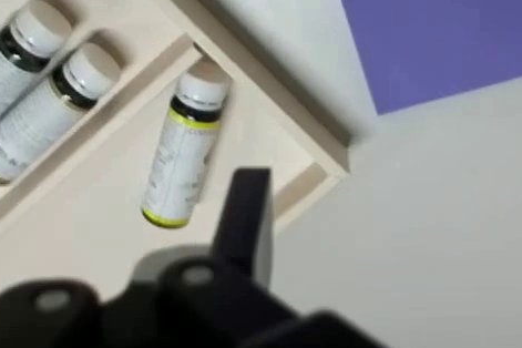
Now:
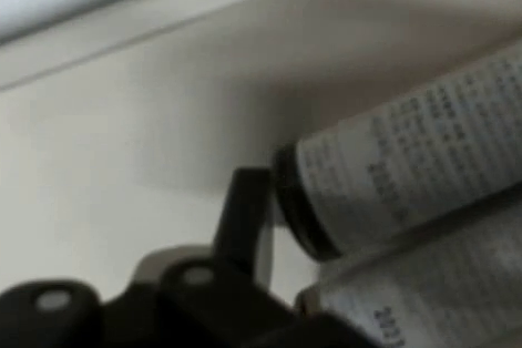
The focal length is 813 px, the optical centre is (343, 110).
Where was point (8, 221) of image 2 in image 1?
out of view
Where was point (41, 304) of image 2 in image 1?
on the gripper
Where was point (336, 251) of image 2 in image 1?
out of view
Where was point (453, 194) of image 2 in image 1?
out of view
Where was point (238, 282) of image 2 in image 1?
on the gripper
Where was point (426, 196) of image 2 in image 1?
out of view
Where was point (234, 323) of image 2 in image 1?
on the gripper
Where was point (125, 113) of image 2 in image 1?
out of view
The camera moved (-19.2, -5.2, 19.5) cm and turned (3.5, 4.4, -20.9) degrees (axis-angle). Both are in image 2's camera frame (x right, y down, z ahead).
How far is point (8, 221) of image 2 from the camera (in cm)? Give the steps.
Match in image 1: out of view, so can't triangulate
Depth ~ 17.5 cm
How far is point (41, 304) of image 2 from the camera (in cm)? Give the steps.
Match in image 1: it moves with the camera, so can't triangulate
Depth ~ 10.5 cm
